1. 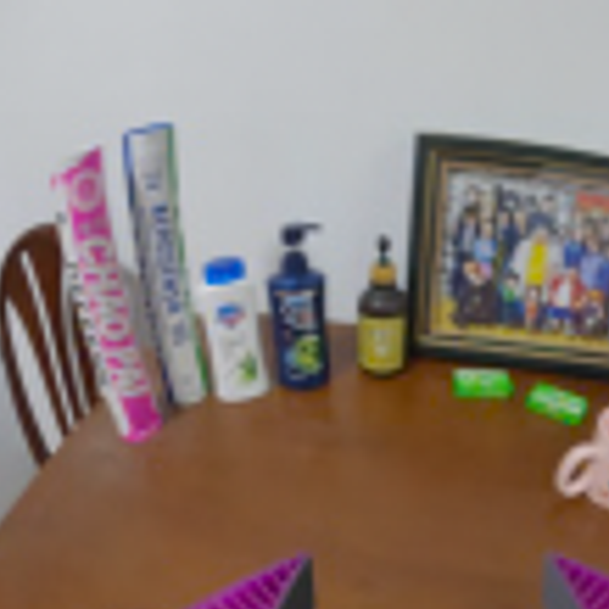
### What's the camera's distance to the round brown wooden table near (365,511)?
51.0 centimeters.

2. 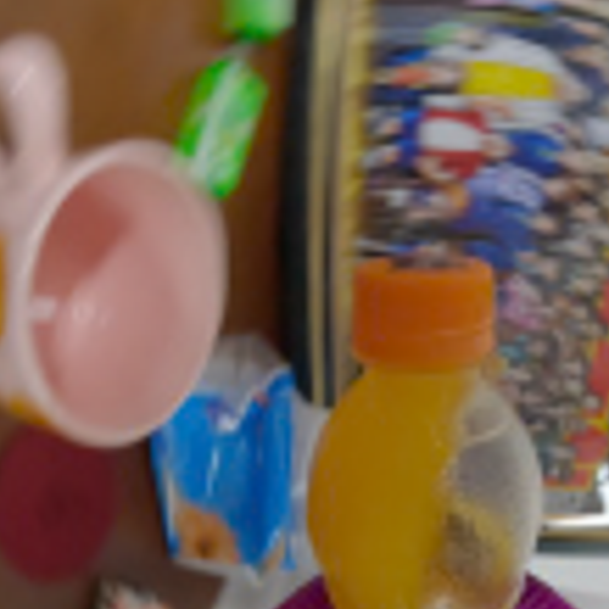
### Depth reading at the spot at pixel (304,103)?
36.2 centimeters.

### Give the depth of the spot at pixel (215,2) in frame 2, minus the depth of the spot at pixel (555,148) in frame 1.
-32.1 centimeters.

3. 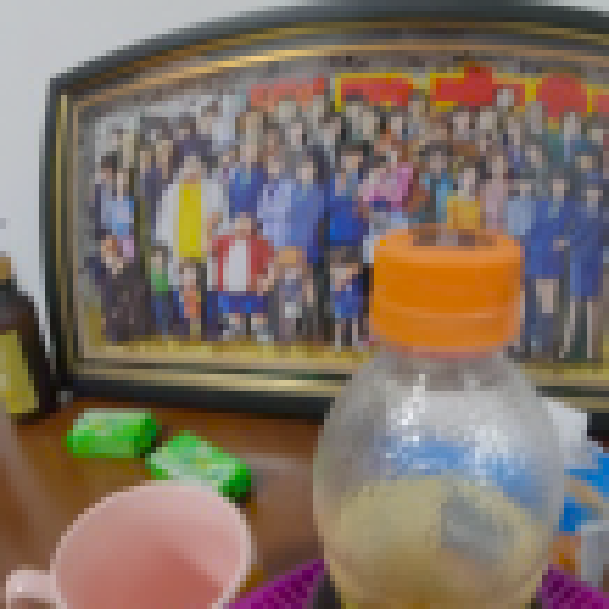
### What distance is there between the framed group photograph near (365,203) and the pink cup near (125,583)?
30.8 centimeters.

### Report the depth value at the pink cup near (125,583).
20.2 centimeters.

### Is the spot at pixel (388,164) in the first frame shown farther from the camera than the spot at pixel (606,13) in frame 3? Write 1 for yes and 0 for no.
1

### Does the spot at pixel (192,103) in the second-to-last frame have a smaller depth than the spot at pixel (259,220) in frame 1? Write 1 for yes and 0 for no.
1

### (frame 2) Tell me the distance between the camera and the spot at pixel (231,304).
35.4 centimeters.

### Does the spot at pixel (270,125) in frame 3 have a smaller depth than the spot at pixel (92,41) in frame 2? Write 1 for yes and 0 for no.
0

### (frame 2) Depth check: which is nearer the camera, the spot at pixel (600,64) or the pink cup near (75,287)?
The pink cup near (75,287).

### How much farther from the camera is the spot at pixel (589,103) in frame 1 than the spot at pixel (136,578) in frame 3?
39.1 centimeters.

